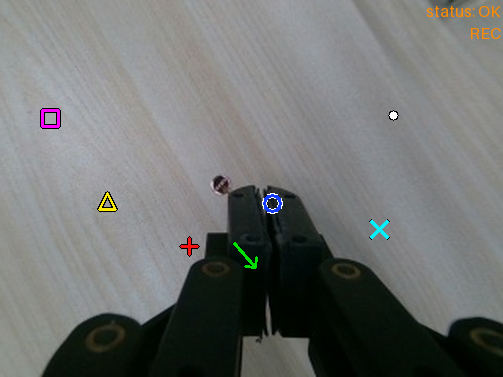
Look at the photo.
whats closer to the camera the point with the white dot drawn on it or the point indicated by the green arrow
point indicated by the green arrow
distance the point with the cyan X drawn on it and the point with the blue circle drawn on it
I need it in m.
0.055
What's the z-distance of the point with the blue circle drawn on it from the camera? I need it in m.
0.096
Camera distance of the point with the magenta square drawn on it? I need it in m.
0.126
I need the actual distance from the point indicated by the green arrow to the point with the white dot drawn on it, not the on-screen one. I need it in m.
0.088
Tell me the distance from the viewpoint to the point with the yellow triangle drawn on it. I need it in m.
0.127
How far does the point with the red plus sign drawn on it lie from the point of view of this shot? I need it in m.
0.128
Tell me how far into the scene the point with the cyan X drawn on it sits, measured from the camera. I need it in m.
0.131
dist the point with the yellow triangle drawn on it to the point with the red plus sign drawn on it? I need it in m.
0.036
